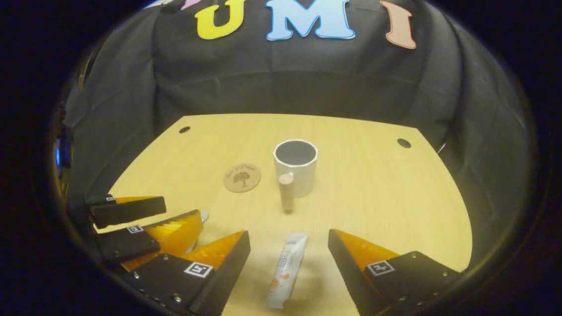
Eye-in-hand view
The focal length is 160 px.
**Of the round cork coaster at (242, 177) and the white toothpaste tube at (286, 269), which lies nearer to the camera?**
The white toothpaste tube

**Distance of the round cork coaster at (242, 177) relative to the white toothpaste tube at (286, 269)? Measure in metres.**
0.252 m

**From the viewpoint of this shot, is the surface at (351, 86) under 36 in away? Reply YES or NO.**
YES

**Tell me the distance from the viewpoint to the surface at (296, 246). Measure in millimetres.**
212 mm

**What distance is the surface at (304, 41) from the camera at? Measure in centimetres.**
47.9 cm

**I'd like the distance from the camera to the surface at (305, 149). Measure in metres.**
0.321 m

